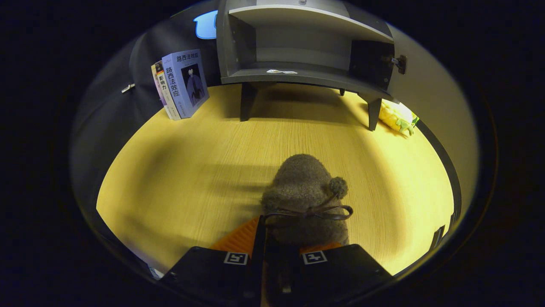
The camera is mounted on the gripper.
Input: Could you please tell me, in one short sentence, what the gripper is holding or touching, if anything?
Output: The gripper seems to be touching or holding a fuzzy grey-brown item with a thin dark bow on it.
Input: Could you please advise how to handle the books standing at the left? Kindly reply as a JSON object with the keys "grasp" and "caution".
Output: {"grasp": "Close the jaws gently across the spine and hold the covers firmly together", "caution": "Avoid tipping them over or bending the covers"}
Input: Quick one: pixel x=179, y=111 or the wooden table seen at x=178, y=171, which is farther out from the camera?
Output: pixel x=179, y=111
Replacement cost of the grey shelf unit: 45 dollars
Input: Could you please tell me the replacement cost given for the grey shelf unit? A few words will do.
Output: 45 dollars
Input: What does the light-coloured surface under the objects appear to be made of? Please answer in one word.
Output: Wood
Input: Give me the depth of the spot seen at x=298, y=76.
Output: approximately 20.5 cm
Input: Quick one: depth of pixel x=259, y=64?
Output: approximately 32.9 cm
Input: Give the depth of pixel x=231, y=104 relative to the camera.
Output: approximately 39.3 cm
